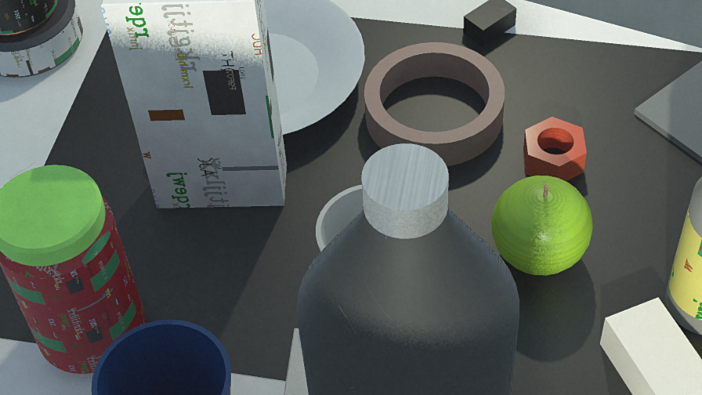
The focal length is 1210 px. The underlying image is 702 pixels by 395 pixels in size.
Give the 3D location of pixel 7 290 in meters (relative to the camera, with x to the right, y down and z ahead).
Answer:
(-0.221, 0.060, 0.777)

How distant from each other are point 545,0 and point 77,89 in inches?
26.07

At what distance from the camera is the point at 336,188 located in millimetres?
817

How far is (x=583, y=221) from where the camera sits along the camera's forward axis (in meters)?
0.73

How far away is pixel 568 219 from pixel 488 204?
0.09 m

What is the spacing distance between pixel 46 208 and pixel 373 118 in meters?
0.26

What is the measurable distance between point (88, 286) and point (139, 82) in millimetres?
130

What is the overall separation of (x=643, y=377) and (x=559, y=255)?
9.0 centimetres

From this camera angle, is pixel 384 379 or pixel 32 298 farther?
pixel 32 298

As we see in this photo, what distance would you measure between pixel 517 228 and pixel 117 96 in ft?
1.06

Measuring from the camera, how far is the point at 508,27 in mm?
904

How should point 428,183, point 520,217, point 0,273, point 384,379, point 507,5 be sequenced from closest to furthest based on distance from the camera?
point 428,183 → point 384,379 → point 520,217 → point 0,273 → point 507,5

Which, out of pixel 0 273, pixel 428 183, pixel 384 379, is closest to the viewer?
pixel 428 183

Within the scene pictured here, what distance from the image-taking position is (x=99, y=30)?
92.8 centimetres

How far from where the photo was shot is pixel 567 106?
0.85 metres

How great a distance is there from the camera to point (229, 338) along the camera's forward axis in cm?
74.6

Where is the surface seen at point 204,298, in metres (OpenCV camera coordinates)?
(-0.093, 0.064, 0.766)

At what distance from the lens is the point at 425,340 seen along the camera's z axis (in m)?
0.44

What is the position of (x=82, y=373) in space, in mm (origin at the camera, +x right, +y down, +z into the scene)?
(-161, 106, 728)

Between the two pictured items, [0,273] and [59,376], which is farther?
[0,273]

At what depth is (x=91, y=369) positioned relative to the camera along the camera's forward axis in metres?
0.72

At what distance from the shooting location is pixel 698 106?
841 mm
